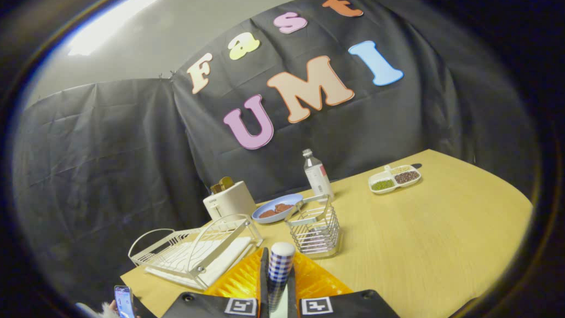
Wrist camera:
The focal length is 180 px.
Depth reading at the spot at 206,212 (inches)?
46.0 inches.
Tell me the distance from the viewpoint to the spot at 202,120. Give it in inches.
46.1 inches.
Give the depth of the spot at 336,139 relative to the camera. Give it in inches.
33.8 inches.
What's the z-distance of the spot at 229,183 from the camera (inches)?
29.8 inches.
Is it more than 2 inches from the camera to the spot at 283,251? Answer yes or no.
Yes.
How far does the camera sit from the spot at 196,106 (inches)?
46.3 inches.
